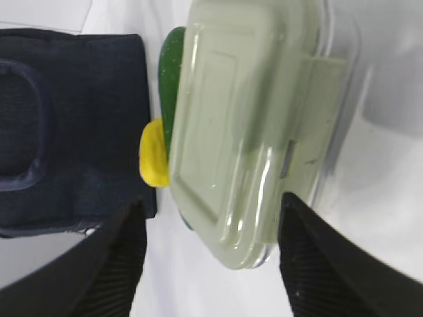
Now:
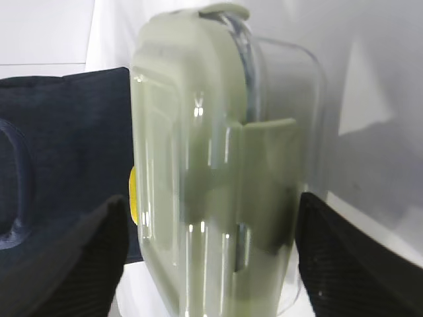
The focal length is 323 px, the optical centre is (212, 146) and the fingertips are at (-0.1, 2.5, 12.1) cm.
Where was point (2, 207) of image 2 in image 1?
[14, 151]
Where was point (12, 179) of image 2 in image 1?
[28, 125]
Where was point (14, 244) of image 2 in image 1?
[27, 185]
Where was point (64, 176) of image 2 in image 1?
[76, 128]
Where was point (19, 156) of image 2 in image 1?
[42, 101]
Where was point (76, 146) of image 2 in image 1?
[89, 102]
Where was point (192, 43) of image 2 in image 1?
out of view
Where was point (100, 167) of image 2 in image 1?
[111, 124]
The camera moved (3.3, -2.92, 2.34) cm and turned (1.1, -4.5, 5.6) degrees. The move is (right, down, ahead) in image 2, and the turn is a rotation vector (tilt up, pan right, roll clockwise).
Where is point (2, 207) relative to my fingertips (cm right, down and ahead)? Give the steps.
Same point in image 1: (14, 151)
Lens distortion: small
Corrected for the turn = (14, 151) rotated by (-1.1, 4.5, -5.6) degrees = (49, 174)
Disparity in x = 49 - 2 = 47 px
Pixels from centre = 49 - 212 = -163 px
Depth = (focal length × move right - pixels from centre × move ahead) / disparity = (323 × 3.3 - (-163) × 2.34) / 47 = (1065.9 - (-381.42)) / 47 = 1447.32 / 47 = 30.8 cm
Right of the camera ≈ -19.7 cm
Down from the camera ≈ 5.8 cm
From the fingertips = (right, down, depth) - fingertips = (-19.7, 5.8, 30.8) - (-0.1, 2.5, 12.1) = (-19.6, 3.3, 18.7) cm
Would closing now pinch that exact spot? no
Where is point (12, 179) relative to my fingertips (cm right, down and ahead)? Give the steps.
Same point in image 1: (28, 125)
Lens distortion: small
Corrected for the turn = (28, 125) rotated by (-1.1, 4.5, -5.6) degrees = (59, 148)
Disparity in x = 59 - 12 = 47 px
Pixels from centre = 59 - 212 = -153 px
Depth = (focal length × move right - pixels from centre × move ahead) / disparity = (323 × 3.3 - (-153) × 2.34) / 47 = (1065.9 - (-358.02)) / 47 = 1423.92 / 47 = 30.3 cm
Right of the camera ≈ -18.5 cm
Down from the camera ≈ 3.1 cm
From the fingertips = (right, down, depth) - fingertips = (-18.5, 3.1, 30.3) - (-0.1, 2.5, 12.1) = (-18.4, 0.6, 18.2) cm
Would closing now pinch that exact spot? no
